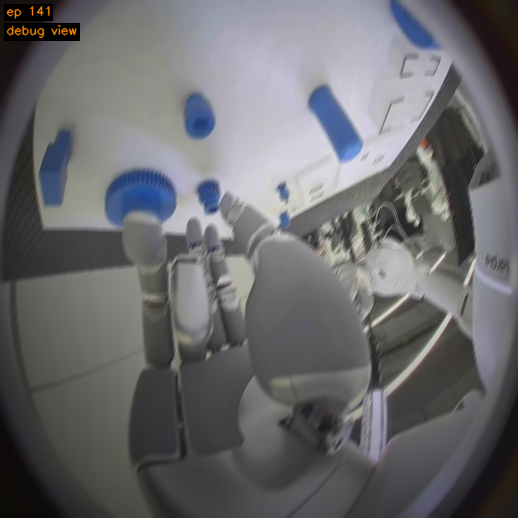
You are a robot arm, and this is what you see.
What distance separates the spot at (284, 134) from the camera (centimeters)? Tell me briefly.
Depth: 9.8 cm.
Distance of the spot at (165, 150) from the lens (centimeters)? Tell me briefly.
Approximately 7.5 cm.
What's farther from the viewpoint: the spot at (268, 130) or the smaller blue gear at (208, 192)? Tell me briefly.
Probably the smaller blue gear at (208, 192).
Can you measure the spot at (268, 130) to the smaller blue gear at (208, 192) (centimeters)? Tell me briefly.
About 6.6 cm, straight-line.
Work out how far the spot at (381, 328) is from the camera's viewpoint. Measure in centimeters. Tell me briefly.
248.0 cm or so.
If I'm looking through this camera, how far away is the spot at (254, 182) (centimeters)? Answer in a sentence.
It's about 15.6 cm away.
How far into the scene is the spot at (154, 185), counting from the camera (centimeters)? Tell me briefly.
About 8.7 cm from the camera.
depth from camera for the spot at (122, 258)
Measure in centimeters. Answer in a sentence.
It's about 17.1 cm away.
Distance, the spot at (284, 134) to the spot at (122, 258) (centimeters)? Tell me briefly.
About 25.0 cm.
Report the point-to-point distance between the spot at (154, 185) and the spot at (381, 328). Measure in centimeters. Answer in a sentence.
My estimate is 406.9 cm.
